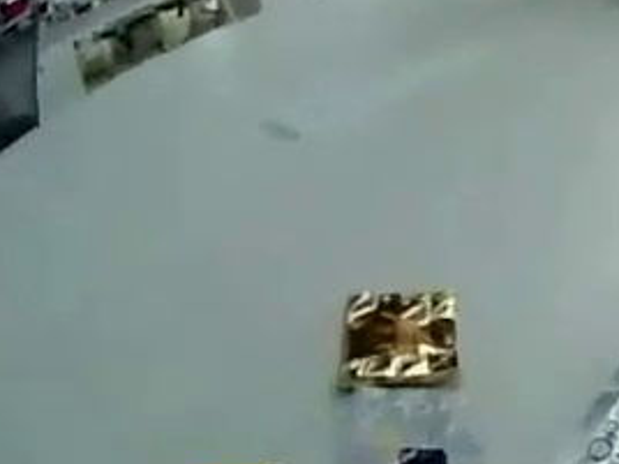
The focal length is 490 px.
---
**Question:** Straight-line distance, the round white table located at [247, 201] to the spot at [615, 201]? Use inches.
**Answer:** Just about 10.9 inches.

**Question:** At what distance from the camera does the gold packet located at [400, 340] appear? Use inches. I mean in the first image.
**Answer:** It's 9.7 inches away.

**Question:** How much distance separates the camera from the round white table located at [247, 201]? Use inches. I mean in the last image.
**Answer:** The camera is 15.4 inches from the round white table located at [247, 201].

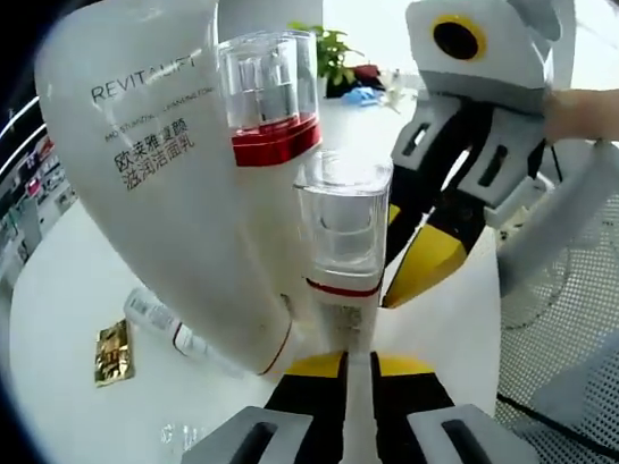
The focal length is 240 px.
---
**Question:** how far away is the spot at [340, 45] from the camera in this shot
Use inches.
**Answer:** Approximately 28.7 inches.

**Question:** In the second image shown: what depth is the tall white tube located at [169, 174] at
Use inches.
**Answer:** Depth: 2.0 inches.

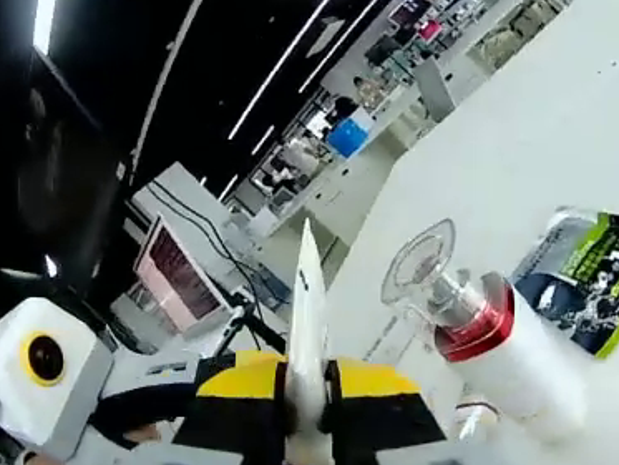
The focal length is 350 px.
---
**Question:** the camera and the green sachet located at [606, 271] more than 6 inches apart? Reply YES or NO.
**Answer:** YES

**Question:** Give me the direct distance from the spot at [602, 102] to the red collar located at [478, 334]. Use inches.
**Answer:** The distance is about 16.6 inches.

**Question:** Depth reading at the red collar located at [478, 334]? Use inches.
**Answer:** 5.0 inches or so.

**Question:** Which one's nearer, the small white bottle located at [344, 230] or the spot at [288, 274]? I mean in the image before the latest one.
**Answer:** The small white bottle located at [344, 230] is closer to the camera.

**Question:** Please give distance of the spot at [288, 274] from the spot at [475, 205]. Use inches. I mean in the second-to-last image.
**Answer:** roughly 3.6 inches

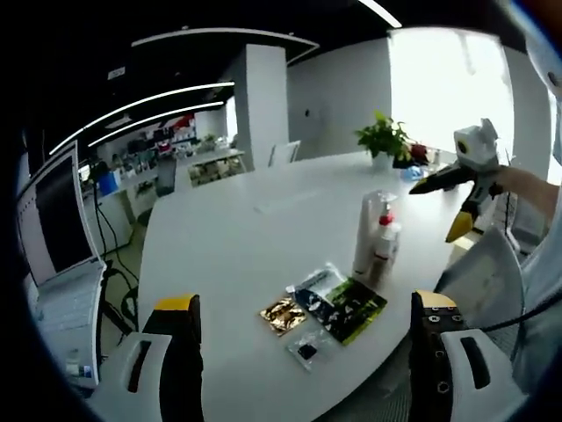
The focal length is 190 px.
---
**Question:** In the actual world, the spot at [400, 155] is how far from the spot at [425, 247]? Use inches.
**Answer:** It's about 32.0 inches.

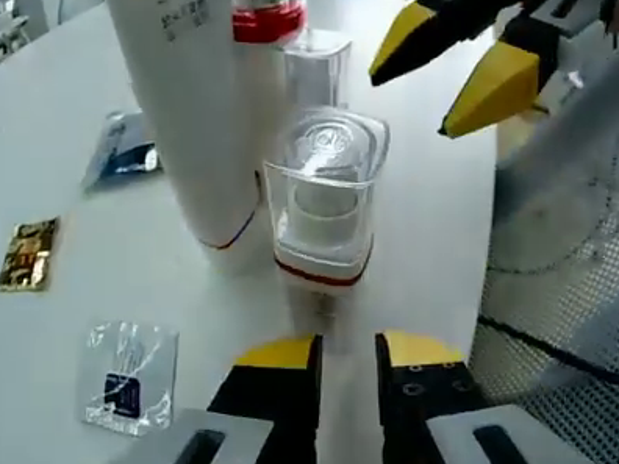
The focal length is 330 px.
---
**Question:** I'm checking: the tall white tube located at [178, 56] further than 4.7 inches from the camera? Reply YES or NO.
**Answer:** NO

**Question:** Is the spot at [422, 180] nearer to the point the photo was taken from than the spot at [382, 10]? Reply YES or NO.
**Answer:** YES

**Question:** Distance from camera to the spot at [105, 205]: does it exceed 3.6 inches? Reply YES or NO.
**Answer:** YES

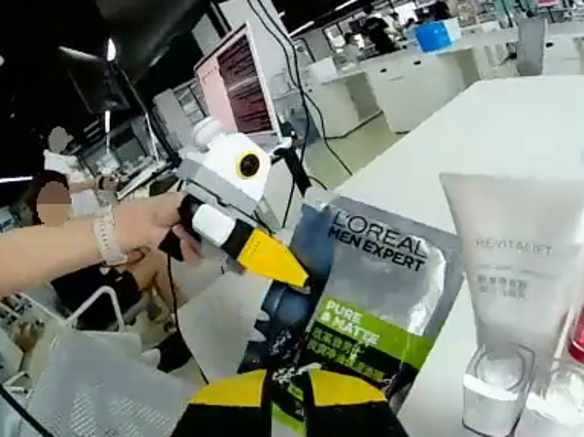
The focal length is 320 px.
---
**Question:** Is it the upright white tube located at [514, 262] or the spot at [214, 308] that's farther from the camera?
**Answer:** The spot at [214, 308] sits farther back.

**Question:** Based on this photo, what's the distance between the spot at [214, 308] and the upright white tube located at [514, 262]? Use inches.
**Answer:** Roughly 16.5 inches.

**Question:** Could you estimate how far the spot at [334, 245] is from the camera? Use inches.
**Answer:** Its depth is about 7.5 inches.

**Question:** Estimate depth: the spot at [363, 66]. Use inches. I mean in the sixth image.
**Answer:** 119.8 inches from the camera.

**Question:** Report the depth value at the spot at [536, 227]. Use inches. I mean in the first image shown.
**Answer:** The depth is 11.2 inches.

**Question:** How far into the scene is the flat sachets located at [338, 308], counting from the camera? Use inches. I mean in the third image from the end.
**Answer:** Roughly 11.3 inches from the viewpoint.

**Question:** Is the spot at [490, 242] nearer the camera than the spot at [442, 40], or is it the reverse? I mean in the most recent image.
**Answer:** It's the spot at [490, 242].

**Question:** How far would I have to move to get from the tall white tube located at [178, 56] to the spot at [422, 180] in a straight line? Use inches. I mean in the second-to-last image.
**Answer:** About 7.6 inches.

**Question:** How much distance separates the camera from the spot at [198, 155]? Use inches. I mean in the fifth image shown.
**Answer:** Close to 4.6 inches.

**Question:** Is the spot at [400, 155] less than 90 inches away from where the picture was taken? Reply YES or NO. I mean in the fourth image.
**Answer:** YES

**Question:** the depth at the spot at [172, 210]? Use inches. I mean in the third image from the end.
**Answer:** It's 27.6 inches away.

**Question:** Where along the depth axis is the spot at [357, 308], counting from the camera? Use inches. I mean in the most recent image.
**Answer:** It's roughly 6.9 inches from the lens.

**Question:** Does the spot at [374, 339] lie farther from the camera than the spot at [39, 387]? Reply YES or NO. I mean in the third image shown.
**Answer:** YES

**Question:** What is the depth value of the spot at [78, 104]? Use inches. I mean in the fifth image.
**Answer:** The spot at [78, 104] sits about 12.4 inches away.

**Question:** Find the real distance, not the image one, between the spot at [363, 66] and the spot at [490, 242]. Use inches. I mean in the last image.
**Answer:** Around 134.5 inches, point to point.

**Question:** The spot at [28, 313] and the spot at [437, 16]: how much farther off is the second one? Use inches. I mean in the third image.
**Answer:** I'd say 150.6 inches.

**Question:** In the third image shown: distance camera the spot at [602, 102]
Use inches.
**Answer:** Around 12.4 inches.

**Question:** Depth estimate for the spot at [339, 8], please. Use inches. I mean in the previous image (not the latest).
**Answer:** I'd say 20.2 inches.

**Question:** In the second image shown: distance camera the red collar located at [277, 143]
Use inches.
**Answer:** It's about 3.1 inches away.

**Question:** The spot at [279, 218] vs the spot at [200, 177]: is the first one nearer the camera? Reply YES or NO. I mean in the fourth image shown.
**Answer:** YES

